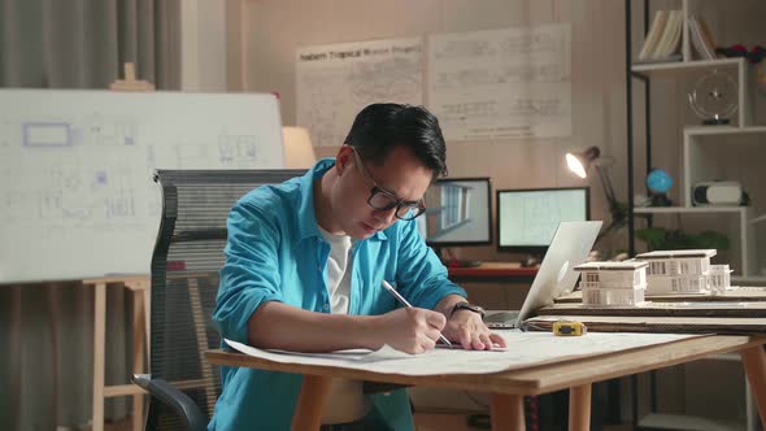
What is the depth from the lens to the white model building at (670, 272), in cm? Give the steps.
Edges: (634, 257), (715, 254)
Physical size across the line of sight ≈ 15.7 cm
Size in pixels = √((715 − 634)² + (257 − 254)²) = 81 px
Focal length ≈ 960 px
Distance = focal length × physical size ÷ size in pixels = 960 × 15.7 ÷ 81 = 186.1 cm
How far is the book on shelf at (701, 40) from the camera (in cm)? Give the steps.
Edges: (691, 15), (710, 59)
Physical size across the line of sight ≈ 18.7 cm
Size in pixels = √((710 − 691)² + (59 − 15)²) = 48 px
Distance = focal length × physical size ÷ size in pixels = 960 × 18.7 ÷ 48 = 374.0 cm
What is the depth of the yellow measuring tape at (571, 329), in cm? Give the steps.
Edges: (552, 328), (586, 328)
Physical size across the line of sight ≈ 5.3 cm
Size in pixels = 586 − 552 = 34 px
Distance = focal length × physical size ÷ size in pixels = 960 × 5.3 ÷ 34 = 149.6 cm
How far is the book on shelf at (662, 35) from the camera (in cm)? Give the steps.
Edges: (675, 9), (654, 60)
Physical size across the line of sight ≈ 21.9 cm
Size in pixels = √((675 − 654)² + (60 − 9)²) = 55 px
Distance = focal length × physical size ÷ size in pixels = 960 × 21.9 ÷ 55 = 382.3 cm
